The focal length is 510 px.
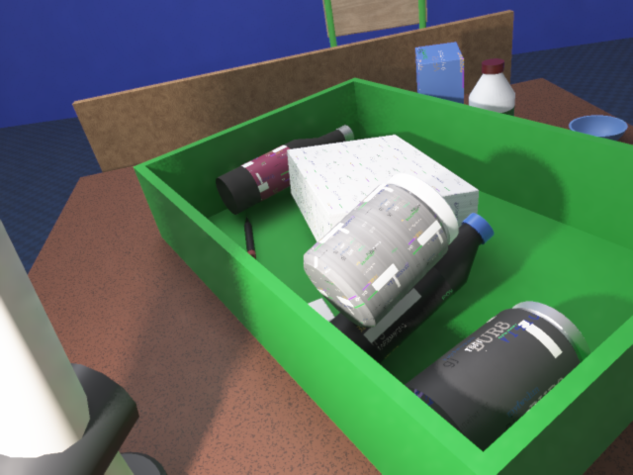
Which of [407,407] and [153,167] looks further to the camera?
[153,167]

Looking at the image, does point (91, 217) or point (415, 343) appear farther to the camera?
point (91, 217)

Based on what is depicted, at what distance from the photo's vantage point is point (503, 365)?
37.0 cm

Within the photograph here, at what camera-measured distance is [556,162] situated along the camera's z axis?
23.65 inches

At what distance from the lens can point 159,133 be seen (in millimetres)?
1151

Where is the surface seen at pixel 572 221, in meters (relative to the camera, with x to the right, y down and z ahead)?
(0.313, -0.020, 0.619)

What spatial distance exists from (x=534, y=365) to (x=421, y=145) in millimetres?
474

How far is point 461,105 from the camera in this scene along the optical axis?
0.692 meters

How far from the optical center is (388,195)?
0.417 m

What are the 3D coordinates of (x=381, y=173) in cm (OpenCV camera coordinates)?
(7.6, -7.5, 59.2)

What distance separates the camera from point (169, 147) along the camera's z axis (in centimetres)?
117.3

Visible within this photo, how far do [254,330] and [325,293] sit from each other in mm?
136

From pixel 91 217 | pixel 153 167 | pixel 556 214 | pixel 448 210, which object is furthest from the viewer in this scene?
pixel 91 217

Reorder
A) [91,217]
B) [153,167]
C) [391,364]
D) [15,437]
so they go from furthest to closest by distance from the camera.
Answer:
[91,217] → [153,167] → [391,364] → [15,437]

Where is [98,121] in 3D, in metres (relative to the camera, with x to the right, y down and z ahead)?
(-0.481, -0.256, 1.116)

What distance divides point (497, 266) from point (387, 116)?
34.2 centimetres

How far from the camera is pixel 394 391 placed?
1.070 ft

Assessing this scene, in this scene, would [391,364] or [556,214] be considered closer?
[391,364]

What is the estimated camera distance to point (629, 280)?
0.533m

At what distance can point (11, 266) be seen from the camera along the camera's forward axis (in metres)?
0.250

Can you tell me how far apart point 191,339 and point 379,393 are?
0.300m

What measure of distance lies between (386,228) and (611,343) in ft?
0.565

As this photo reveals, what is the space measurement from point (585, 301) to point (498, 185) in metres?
0.220
